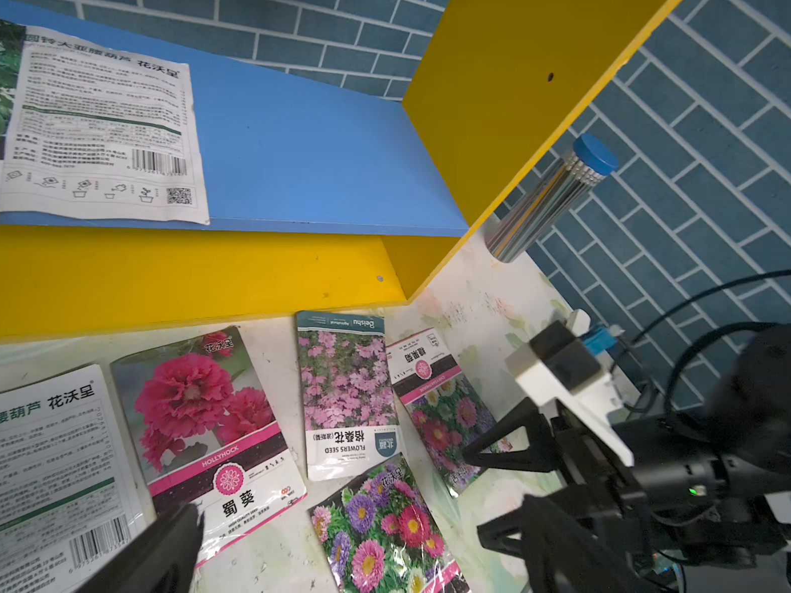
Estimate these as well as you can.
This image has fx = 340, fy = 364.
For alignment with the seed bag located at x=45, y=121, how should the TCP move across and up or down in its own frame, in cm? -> Left: 20.3cm, up: 9.4cm
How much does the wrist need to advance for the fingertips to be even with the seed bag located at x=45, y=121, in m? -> Roughly 0.186m
